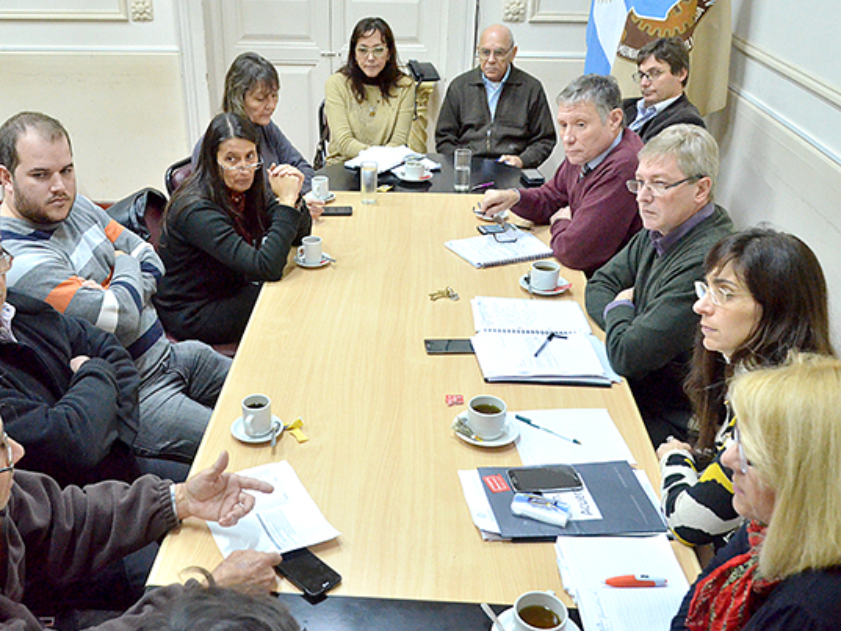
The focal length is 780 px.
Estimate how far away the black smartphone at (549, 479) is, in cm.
154.4
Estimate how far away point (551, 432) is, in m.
1.731
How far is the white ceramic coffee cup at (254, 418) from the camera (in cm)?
168.8
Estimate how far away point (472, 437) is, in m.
1.693
